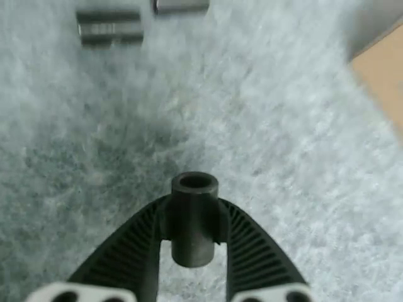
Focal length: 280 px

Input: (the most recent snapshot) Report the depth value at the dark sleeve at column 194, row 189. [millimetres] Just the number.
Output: 107
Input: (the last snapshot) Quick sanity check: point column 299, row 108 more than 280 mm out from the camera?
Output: no
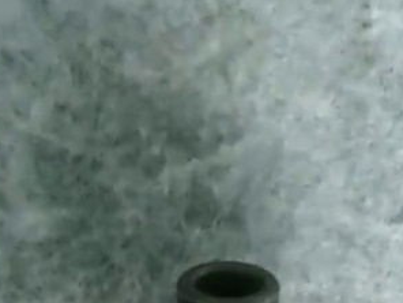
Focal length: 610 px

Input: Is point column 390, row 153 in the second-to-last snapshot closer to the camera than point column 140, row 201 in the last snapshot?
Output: no
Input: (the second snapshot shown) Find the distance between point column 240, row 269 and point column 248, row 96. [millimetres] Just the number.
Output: 55
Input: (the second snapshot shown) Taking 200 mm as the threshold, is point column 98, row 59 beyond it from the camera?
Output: no
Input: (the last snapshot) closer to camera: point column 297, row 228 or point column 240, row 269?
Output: point column 240, row 269
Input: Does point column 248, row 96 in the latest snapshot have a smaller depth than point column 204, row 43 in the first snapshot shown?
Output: yes
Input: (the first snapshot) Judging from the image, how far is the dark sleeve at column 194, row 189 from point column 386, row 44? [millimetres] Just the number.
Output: 167
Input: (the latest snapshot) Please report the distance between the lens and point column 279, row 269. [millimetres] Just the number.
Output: 147
